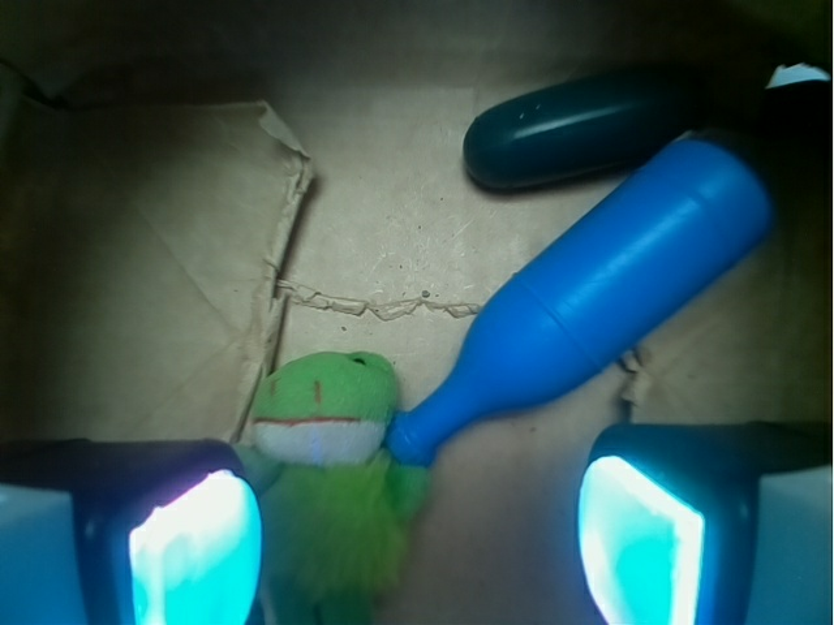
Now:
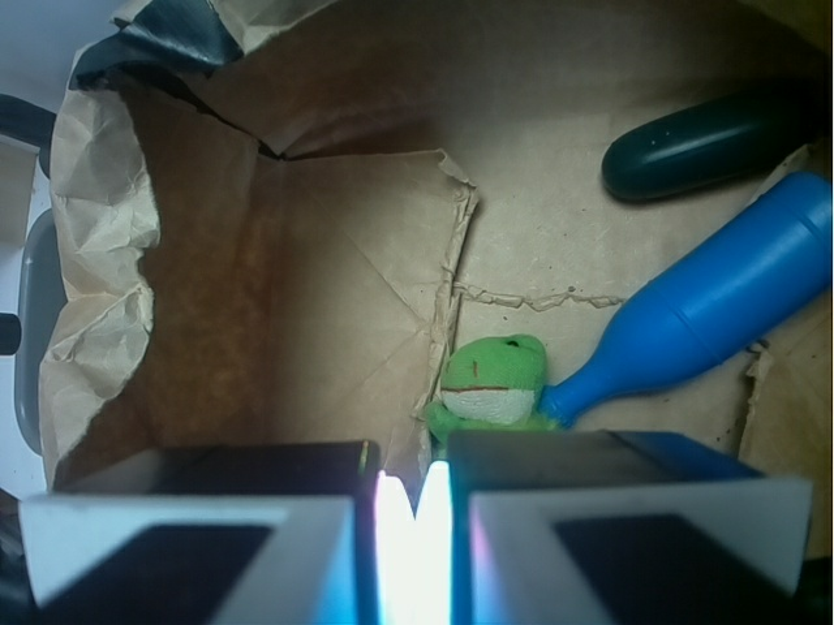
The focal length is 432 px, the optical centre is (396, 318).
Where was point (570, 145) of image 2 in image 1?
[427, 121]
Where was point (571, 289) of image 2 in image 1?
[425, 294]
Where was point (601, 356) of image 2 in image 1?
[458, 376]
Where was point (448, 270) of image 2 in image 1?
[271, 263]
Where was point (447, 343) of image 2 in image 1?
[265, 360]
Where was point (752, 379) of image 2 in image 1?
[628, 403]
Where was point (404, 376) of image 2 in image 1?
[209, 406]
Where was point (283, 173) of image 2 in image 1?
[63, 128]
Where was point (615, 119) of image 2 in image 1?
[481, 95]
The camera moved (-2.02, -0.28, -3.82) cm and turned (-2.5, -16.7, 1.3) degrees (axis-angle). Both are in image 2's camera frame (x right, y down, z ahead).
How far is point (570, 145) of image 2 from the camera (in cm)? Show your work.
Same point in image 1: (427, 121)
Lens distortion: small
Without the rotation = (427, 121) rotated by (2.5, 16.7, -1.3) degrees = (557, 81)
Shift in y = 81 − 145 = -64 px
Pixels from centre = 81 − 318 = -237 px
Depth = (focal length × move down − pixels from centre × move ahead) / shift = (432 × (-0.28) − (-237) × (-3.82)) / (-64) = (-120.96 − 905.34) / (-64) = -1026.3 / (-64) = 16.0 cm
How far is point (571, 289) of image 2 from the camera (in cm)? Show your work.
Same point in image 1: (425, 294)
Lens distortion: small
Without the rotation = (425, 294) rotated by (2.5, 16.7, -1.3) degrees = (557, 270)
Shift in y = 270 − 289 = -19 px
Pixels from centre = 270 − 318 = -48 px
Depth = (focal length × move down − pixels from centre × move ahead) / shift = (432 × (-0.28) − (-48) × (-3.82)) / (-19) = (-120.96 − 183.36) / (-19) = -304.32 / (-19) = 16.0 cm
